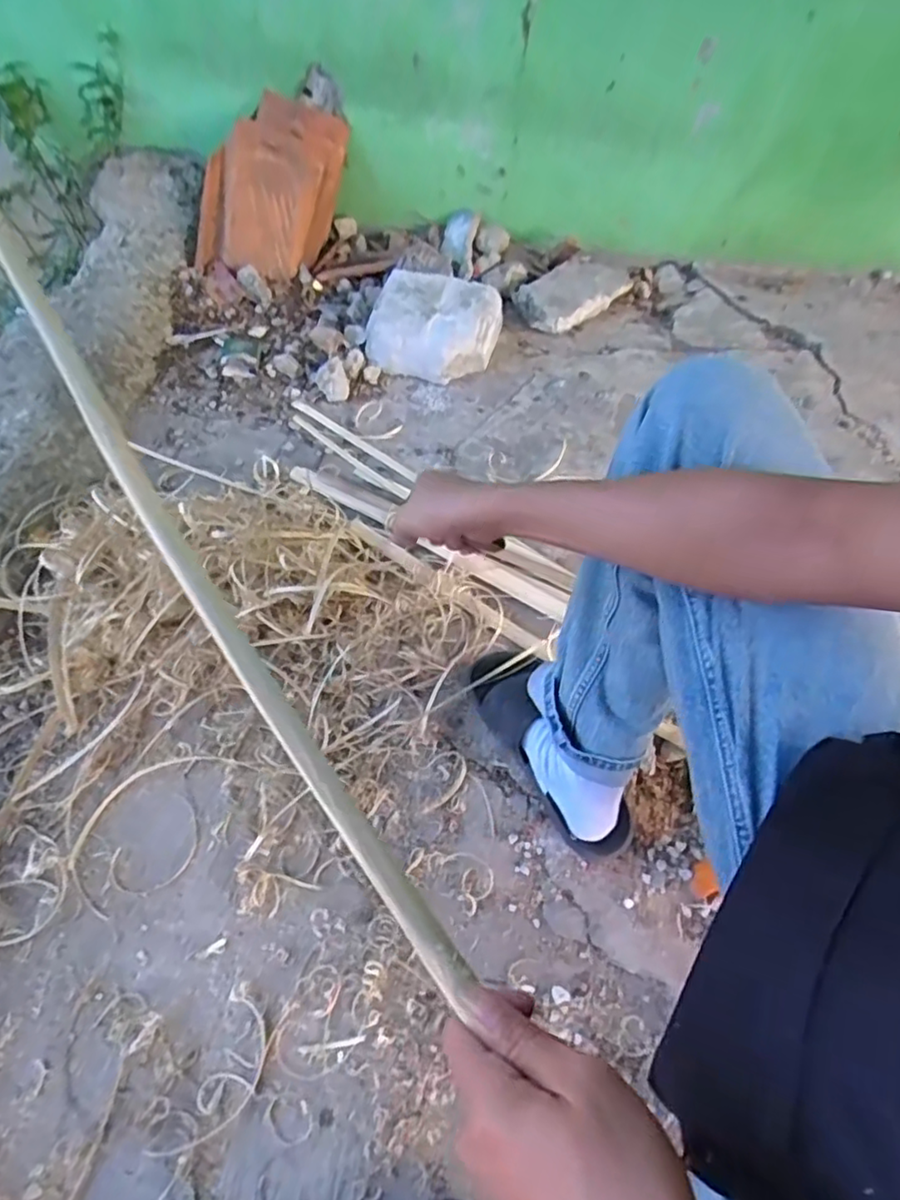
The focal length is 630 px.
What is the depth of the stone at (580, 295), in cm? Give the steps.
Opposite edges: (524, 322), (624, 268)
Actual size ≈ 24.3 cm
Apparent size = √((624 − 524)² + (322 − 268)²) = 114 px
Depth = focal length × actual size ÷ apparent size = 630 × 24.3 ÷ 114 = 134.3 cm
